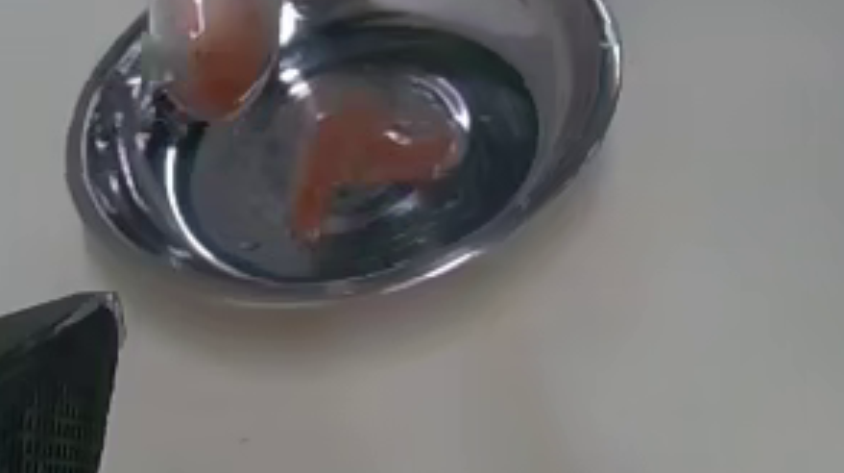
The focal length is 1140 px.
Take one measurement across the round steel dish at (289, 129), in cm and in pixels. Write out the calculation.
Physical size ≈ 13.7 cm
Edges: (72, 196), (615, 30)
Size in pixels = √((615 − 72)² + (196 − 30)²) = 568 px
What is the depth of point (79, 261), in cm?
28.8
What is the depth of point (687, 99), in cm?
28.7
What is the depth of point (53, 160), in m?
0.316
